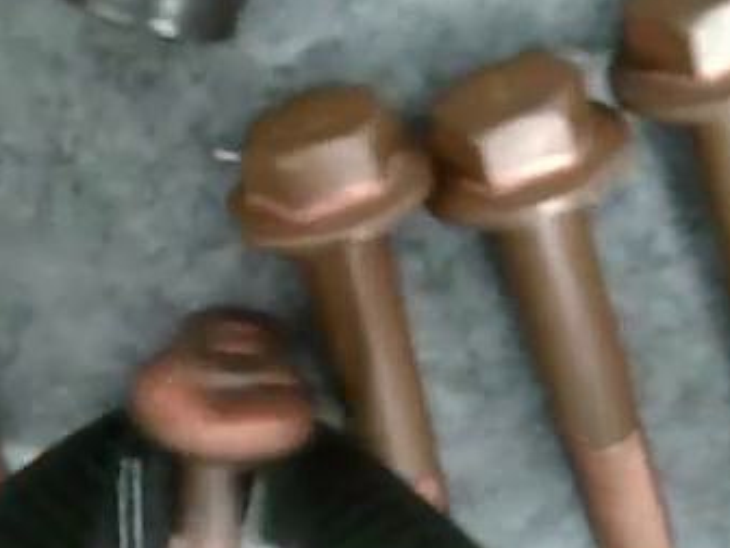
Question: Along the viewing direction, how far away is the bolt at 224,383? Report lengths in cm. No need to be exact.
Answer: I'd estimate 10 centimetres.

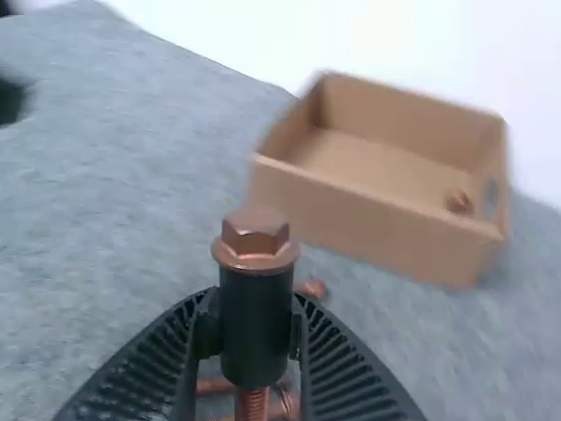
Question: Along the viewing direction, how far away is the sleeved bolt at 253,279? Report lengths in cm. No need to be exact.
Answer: I'd estimate 11 centimetres.

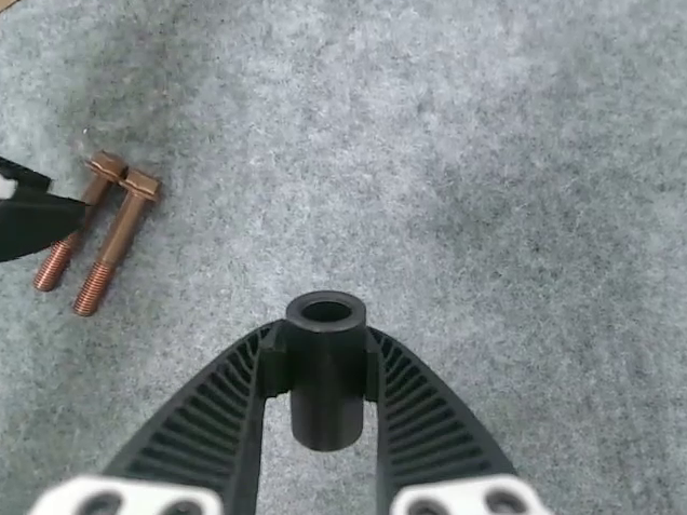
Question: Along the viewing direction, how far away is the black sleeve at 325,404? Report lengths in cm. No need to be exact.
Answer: I'd estimate 12 centimetres.

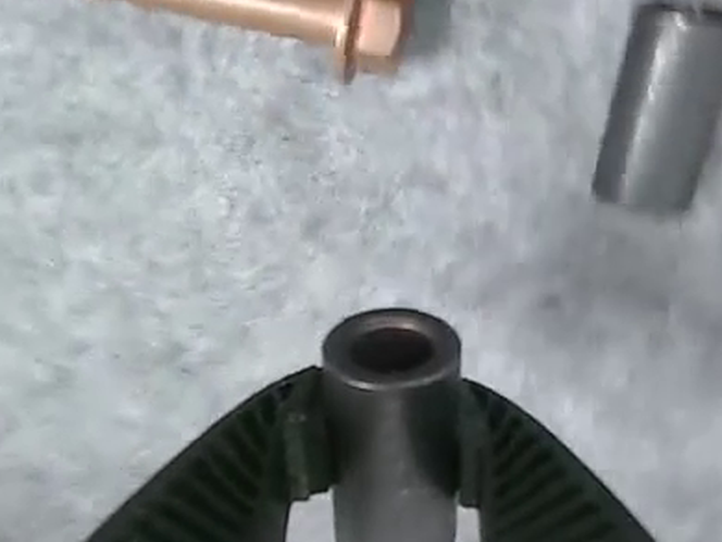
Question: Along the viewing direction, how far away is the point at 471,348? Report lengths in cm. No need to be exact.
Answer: I'd estimate 18 centimetres.

